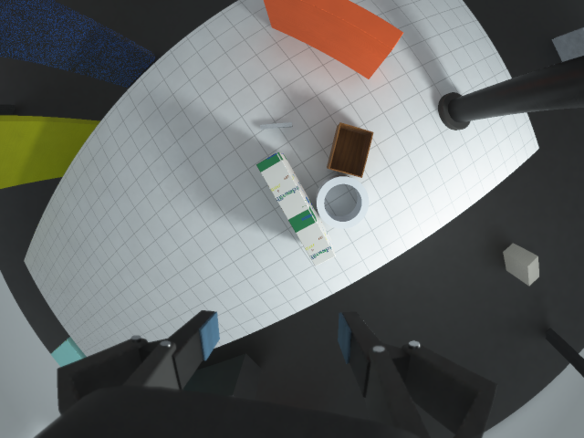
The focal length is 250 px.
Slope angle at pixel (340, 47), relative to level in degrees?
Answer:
90 deg
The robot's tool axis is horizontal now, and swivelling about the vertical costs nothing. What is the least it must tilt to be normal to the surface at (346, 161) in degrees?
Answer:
90 deg
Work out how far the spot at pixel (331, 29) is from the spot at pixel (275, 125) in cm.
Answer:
22.7 cm
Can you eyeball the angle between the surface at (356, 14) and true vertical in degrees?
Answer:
90 deg
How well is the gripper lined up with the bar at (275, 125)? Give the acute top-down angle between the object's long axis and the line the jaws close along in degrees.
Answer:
3 deg
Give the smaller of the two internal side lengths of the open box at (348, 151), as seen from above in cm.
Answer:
6.3 cm
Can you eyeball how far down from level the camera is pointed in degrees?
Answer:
76 deg
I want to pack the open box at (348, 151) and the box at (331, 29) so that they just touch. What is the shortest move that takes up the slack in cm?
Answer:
12.4 cm
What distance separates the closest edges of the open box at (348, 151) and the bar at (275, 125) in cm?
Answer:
9.1 cm
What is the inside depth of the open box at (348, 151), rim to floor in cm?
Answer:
5.2 cm
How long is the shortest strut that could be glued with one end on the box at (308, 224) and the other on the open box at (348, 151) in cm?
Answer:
6.4 cm
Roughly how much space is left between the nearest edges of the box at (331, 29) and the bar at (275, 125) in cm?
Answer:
17.6 cm
